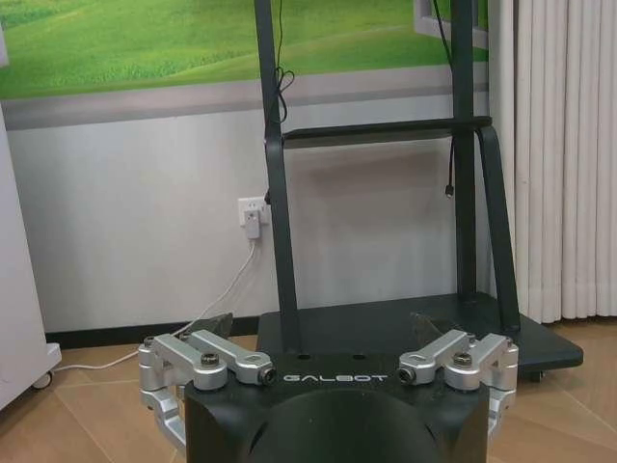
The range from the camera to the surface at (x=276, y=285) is 119.3 cm.
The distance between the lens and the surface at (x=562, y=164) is 101.7 cm.
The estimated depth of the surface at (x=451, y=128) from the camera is 88.1 cm.
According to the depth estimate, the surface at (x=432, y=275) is 120.3 cm from the camera.
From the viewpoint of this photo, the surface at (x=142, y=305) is 119.4 cm away.
